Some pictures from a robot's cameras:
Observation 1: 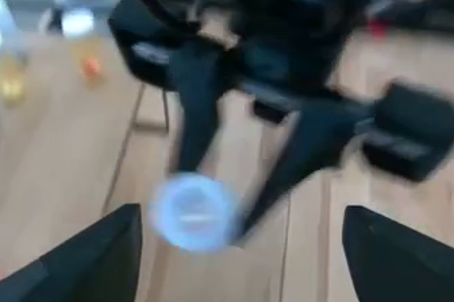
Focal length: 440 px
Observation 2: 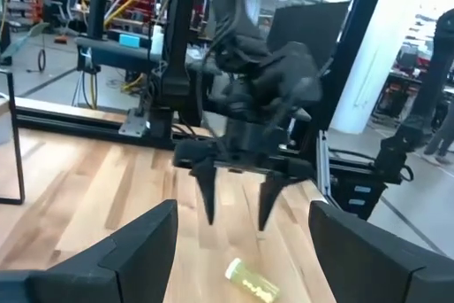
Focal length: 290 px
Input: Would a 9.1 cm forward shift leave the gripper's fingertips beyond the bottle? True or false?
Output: False
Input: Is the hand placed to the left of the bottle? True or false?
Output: True
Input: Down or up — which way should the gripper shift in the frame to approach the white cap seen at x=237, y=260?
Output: Down
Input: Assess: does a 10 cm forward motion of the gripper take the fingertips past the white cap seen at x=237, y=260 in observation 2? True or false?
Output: False
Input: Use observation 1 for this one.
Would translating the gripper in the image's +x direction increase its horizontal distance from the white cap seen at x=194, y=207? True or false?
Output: True
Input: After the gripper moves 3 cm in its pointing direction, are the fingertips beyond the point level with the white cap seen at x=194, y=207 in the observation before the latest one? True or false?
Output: False
